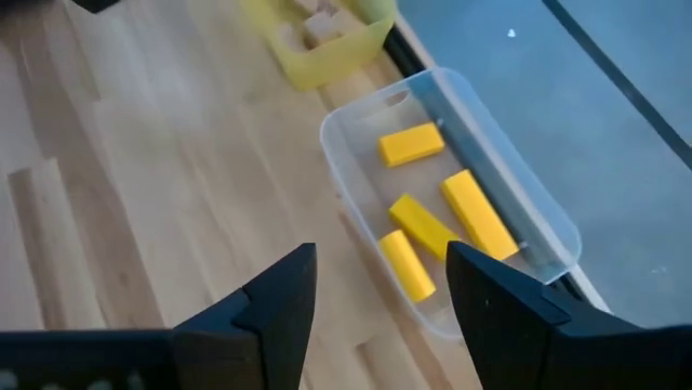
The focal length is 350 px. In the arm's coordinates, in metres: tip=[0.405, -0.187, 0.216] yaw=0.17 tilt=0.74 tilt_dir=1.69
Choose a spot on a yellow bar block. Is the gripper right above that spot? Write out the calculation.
Yellow bar block: pixel (493, 242)
Where the gripper would land: (353, 308)
Offset right in the image ~ 0.129 m
Offset up in the image ~ 0.057 m
Image right, in the arm's axes = (cos(yaw), sin(yaw)) = (cos(0.17), sin(0.17)) = (0.986, 0.169)
Image up, in the arm's axes = (-sin(yaw), cos(yaw)) = (-0.169, 0.986)
Move = offset right * image right + offset up * image up = 0.129 * (0.986, 0.169) + 0.057 * (-0.169, 0.986) = (0.118, 0.078) m
Target = tip + move = (0.405, -0.187) + (0.118, 0.078) = (0.523, -0.109) m
Length of the move = sqrt(0.118**2 + 0.078**2) = 0.141 m
Lined up (within 0.02 m)? 0.141 >= 0.02, so no
